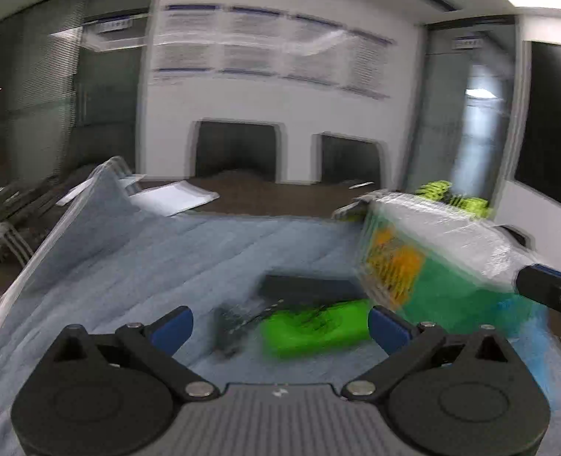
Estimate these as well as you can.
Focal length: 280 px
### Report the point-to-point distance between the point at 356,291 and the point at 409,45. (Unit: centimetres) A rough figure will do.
360

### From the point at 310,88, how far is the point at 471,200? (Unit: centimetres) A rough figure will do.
235

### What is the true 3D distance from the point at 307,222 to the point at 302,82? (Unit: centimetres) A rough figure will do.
257

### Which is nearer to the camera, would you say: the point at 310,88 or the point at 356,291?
point at 356,291

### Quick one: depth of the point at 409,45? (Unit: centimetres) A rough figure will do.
263

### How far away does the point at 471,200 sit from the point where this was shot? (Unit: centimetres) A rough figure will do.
89

